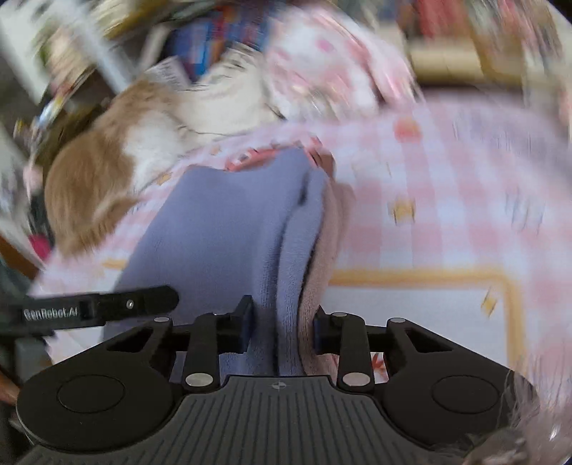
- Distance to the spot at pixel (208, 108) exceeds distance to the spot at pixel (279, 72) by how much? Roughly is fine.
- 11 cm
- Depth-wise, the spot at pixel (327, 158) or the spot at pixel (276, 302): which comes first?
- The spot at pixel (276, 302)
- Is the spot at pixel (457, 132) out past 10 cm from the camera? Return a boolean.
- True
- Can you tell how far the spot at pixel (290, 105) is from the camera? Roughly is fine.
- 37 cm
